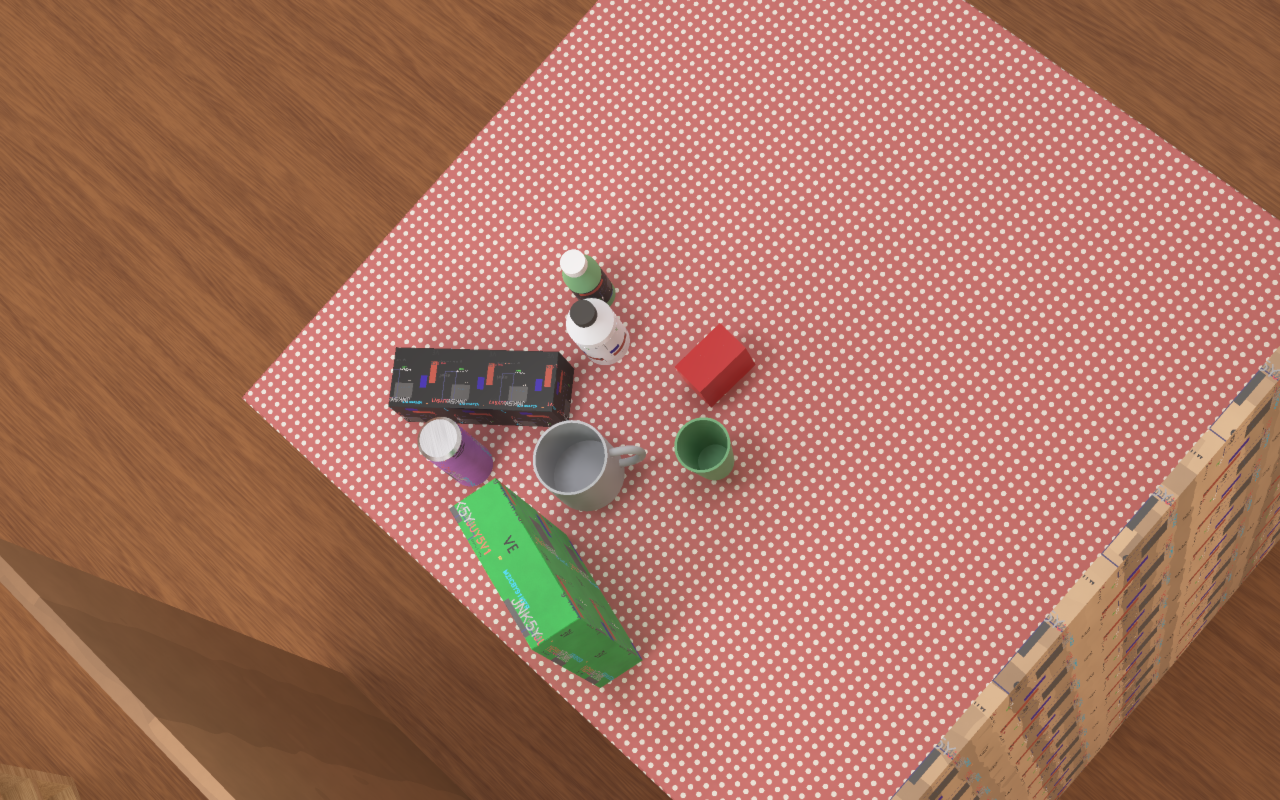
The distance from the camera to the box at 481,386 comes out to 7.9 ft.
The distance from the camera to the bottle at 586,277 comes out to 7.8 ft.
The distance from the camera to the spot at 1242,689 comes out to 10.1 ft.
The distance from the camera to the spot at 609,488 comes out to 7.8 ft.
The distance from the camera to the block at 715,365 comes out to 7.7 ft.
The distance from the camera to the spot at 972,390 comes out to 7.7 ft.
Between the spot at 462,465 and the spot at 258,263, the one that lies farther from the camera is the spot at 258,263.
